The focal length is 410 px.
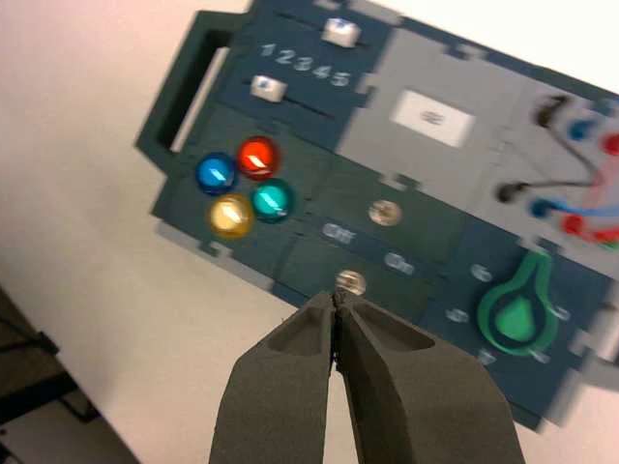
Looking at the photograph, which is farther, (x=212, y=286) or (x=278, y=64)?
(x=212, y=286)

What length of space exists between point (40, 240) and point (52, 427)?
305 mm

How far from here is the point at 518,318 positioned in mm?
248

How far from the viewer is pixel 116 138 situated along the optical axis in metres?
0.418

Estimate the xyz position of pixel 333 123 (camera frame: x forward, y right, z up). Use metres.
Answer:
(0.294, 0.017, 0.078)

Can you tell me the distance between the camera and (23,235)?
0.432 metres

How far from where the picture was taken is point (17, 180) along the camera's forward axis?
43.6 centimetres

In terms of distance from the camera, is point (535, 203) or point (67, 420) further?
point (67, 420)

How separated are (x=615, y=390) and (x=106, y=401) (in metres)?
0.429

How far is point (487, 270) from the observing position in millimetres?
272

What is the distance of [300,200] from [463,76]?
0.141 metres

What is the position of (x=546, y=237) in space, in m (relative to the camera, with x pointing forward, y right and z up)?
(0.267, 0.154, -0.003)

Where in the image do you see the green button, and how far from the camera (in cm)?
(272,200), 28.9 cm

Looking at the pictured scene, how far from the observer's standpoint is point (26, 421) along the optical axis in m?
0.548

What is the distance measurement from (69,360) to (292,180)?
31.4cm

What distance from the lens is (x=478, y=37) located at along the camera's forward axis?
36.2cm

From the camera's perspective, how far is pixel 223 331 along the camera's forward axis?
38.7 centimetres

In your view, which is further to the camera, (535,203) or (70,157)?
(70,157)
